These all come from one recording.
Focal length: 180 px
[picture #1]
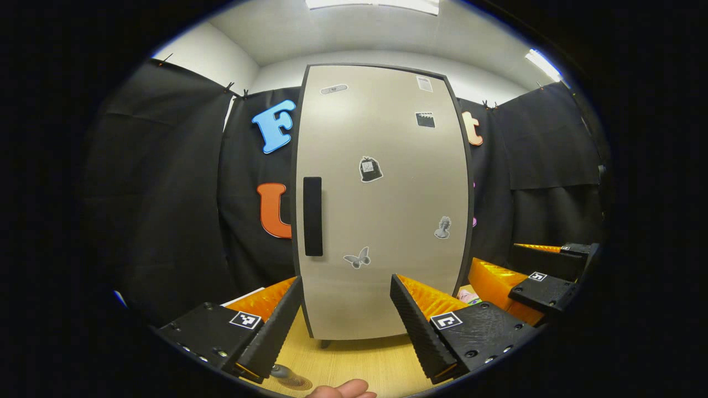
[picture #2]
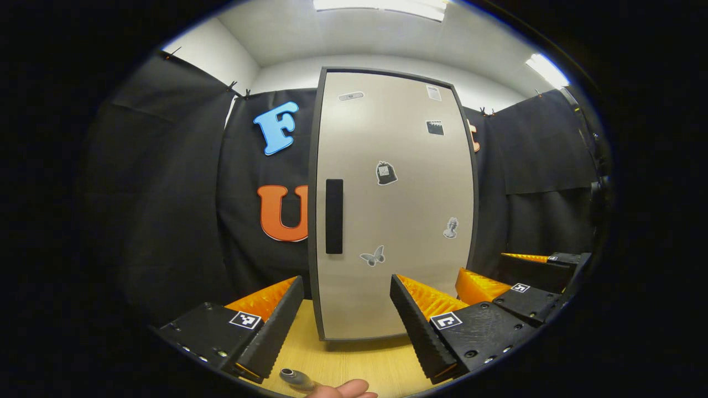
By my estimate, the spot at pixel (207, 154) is 61.2 cm from the camera.
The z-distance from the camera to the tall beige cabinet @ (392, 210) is 31.6 cm.
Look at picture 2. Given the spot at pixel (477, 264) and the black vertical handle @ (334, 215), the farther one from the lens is the spot at pixel (477, 264).
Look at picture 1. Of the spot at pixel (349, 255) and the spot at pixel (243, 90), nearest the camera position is the spot at pixel (349, 255).
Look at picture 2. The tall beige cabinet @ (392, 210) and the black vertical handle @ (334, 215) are 10.8 cm apart.
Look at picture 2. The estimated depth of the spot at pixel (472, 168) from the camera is 32.8 cm.
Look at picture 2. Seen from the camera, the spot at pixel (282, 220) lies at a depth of 74.0 cm.
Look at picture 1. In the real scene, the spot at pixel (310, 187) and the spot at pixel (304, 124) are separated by 14.2 cm, point to point.
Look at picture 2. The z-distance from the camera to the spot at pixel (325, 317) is 30.6 cm.
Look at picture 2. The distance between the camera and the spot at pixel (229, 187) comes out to 71.6 cm.
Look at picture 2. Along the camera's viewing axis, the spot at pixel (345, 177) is 30.9 cm out.
